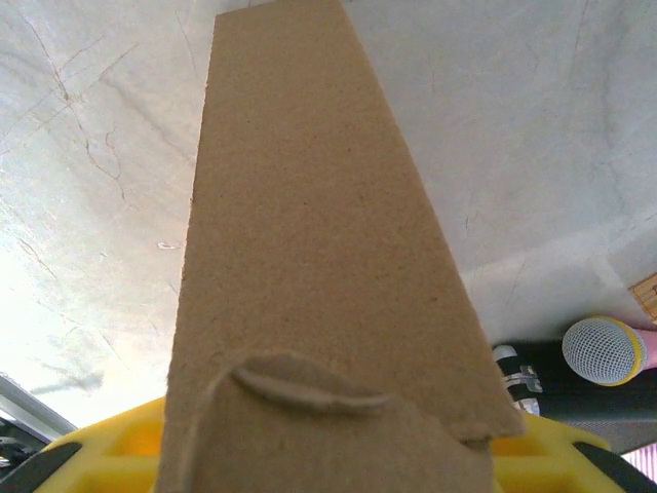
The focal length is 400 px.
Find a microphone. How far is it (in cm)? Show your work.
Position in the image: (608, 351)
Opposite edges: (609, 317), (609, 385)
Size in pixels = 385 - 317 = 68 px
True size ~ 5.0 cm
Distance from the camera = focal length * true size / size in pixels = 400 * 5.0 / 68 = 29.4 cm
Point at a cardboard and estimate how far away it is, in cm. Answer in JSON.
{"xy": [318, 257], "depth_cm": 6.6}
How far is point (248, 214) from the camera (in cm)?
7.4
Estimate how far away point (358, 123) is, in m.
0.09
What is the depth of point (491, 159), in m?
0.20
